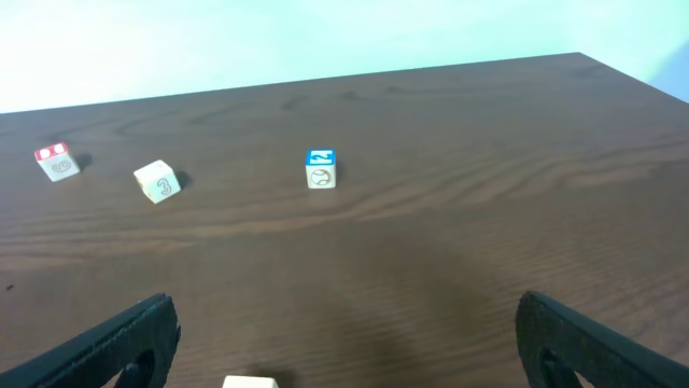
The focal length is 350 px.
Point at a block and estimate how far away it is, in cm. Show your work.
Pixel: (156, 178)
Edge pixels: (149, 164), (167, 198)
Span in the image = √((167 − 149)² + (198 − 164)²) = 38 px
Real span ≈ 3.8 cm
Depth = focal length × real span ÷ span in the image = 350 × 3.8 ÷ 38 = 35.0 cm
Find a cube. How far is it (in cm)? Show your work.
Pixel: (58, 165)
Edge pixels: (50, 145), (63, 178)
Span in the image = √((63 − 50)² + (178 − 145)²) = 35 px
Real span ≈ 4.1 cm
Depth = focal length × real span ÷ span in the image = 350 × 4.1 ÷ 35 = 41.0 cm
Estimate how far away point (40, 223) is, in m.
0.343
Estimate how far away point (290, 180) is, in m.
0.383
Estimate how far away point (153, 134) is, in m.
0.467
